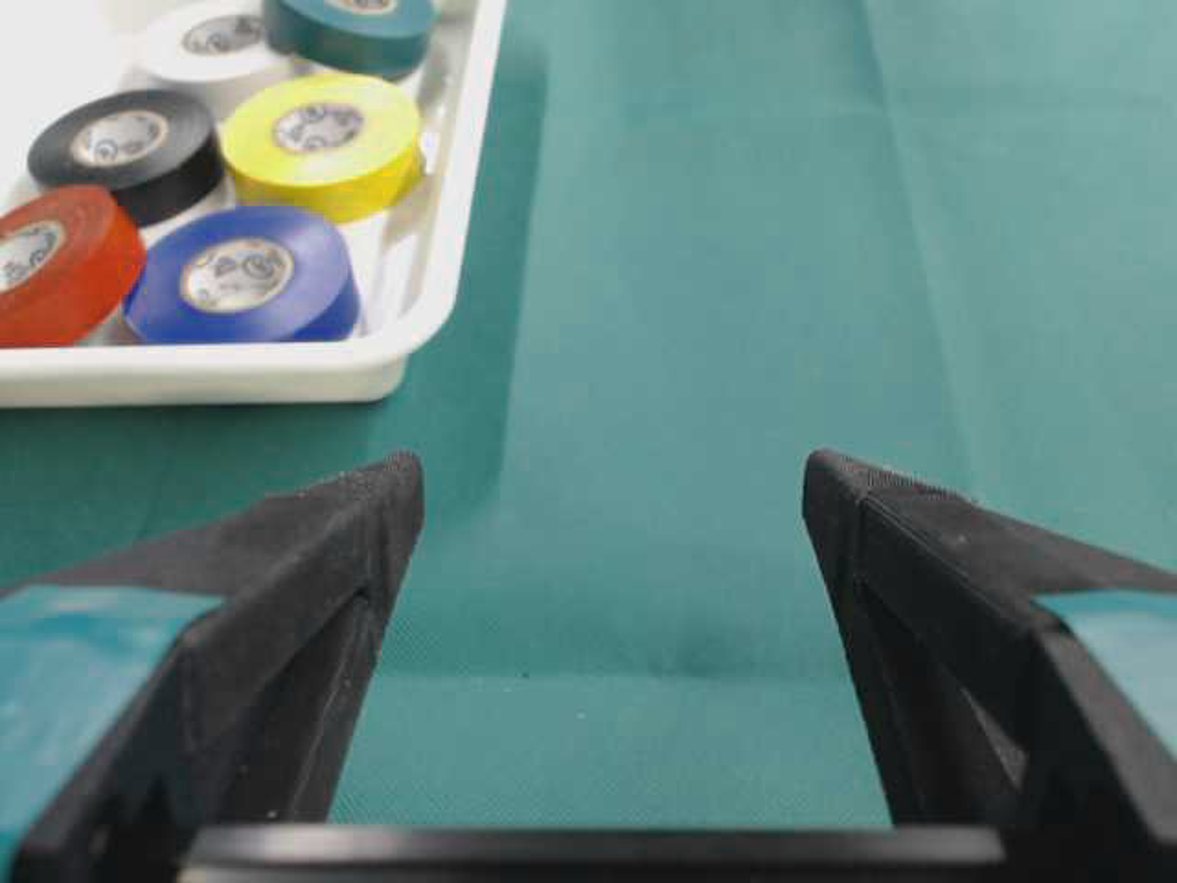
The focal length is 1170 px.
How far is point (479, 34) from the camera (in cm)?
45.0
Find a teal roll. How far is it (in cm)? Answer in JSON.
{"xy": [377, 37], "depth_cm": 47.2}
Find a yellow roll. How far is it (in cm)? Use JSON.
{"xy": [328, 142], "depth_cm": 44.7}
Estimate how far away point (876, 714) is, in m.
0.142
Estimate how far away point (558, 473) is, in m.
0.348
